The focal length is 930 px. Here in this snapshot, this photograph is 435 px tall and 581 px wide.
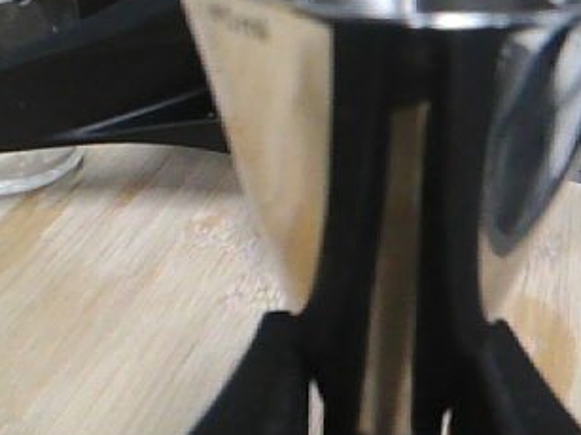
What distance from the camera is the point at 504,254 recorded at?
3.36 inches

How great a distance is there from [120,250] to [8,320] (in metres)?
0.04

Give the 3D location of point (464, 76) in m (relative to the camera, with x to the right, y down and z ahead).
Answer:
(0.013, -0.011, 0.069)

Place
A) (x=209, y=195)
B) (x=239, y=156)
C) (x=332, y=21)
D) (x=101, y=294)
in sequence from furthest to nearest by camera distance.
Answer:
(x=209, y=195)
(x=101, y=294)
(x=239, y=156)
(x=332, y=21)

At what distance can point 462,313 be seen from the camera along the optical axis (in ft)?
0.29

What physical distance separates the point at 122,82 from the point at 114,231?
0.136ft

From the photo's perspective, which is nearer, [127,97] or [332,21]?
[332,21]

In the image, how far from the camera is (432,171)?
7.5cm

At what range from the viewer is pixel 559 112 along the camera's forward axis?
7.5 centimetres

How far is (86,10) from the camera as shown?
289mm

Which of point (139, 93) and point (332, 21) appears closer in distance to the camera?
point (332, 21)

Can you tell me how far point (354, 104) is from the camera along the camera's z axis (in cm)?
7.2

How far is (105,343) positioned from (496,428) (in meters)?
0.15

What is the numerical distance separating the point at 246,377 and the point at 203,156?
8.02 inches

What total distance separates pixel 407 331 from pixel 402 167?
0.02 metres

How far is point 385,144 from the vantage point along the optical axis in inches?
2.90

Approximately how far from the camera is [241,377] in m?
0.10

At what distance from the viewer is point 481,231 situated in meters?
0.08

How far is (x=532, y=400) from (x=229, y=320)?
0.480 feet

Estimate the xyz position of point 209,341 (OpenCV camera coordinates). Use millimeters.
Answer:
(-18, 28, 224)

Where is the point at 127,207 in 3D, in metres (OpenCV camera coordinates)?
(-0.045, -0.003, 0.268)

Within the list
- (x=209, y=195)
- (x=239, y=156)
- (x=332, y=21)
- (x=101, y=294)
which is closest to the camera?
(x=332, y=21)

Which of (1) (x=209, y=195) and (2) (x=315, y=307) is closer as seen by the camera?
(2) (x=315, y=307)
